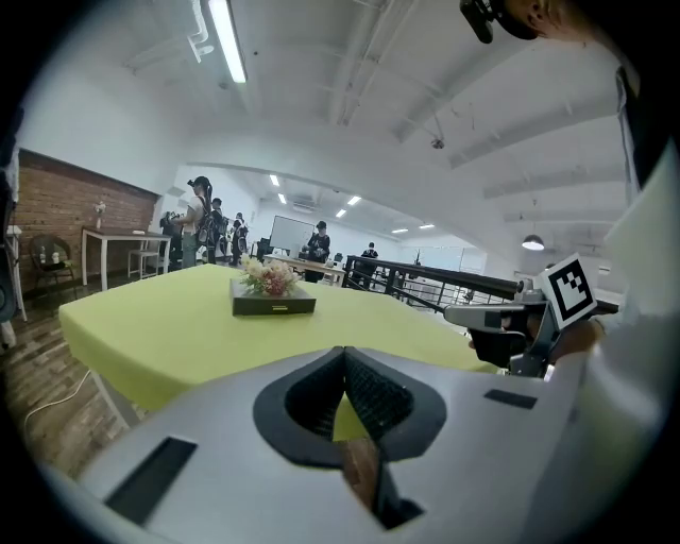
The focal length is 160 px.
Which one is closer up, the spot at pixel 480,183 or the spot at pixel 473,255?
That would be the spot at pixel 480,183.
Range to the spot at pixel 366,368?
Its depth is about 0.3 ft.
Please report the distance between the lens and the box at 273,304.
The camera is 1.3 ft from the box at 273,304.
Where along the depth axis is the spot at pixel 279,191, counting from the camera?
Approximately 16.3 ft.
